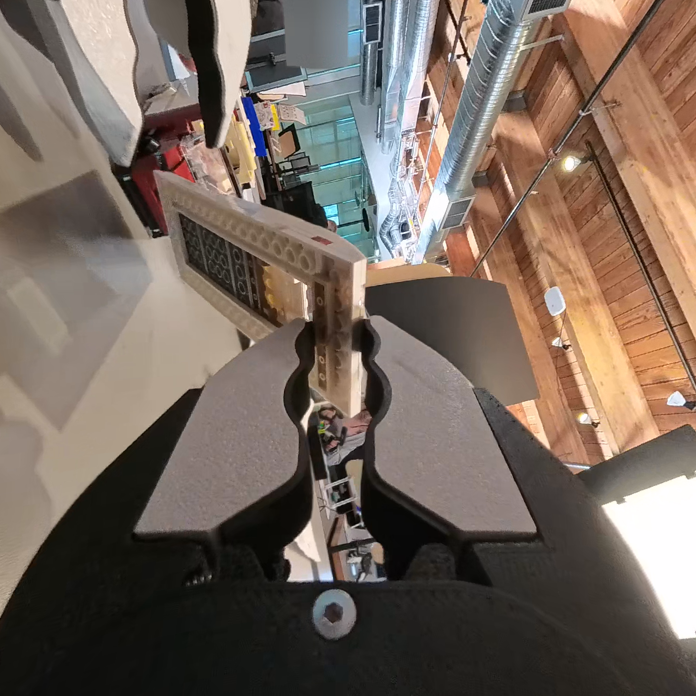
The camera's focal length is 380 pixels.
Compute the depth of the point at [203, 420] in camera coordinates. The point at [203, 420] has a depth from the camera of 3.3 inches.
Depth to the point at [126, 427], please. The point at [126, 427] lies at roughly 7.0 inches from the camera.
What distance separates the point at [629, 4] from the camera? From where the picture was taken, the point at [629, 4] is about 106.5 inches away.
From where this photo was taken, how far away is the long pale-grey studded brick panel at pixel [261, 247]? The distance between the lens and the long pale-grey studded brick panel at pixel [261, 247] is 5.7 inches.
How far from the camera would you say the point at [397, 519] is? Relative to the camera, the point at [397, 519] sits at a depth of 2.8 inches.
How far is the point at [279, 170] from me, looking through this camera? In this image, the depth of the point at [279, 170] is roughly 188.4 inches.
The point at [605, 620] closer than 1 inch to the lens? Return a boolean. False
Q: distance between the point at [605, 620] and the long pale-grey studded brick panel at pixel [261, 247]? A string stretched from the point at [605, 620] to the long pale-grey studded brick panel at pixel [261, 247] would measure 5.4 inches.
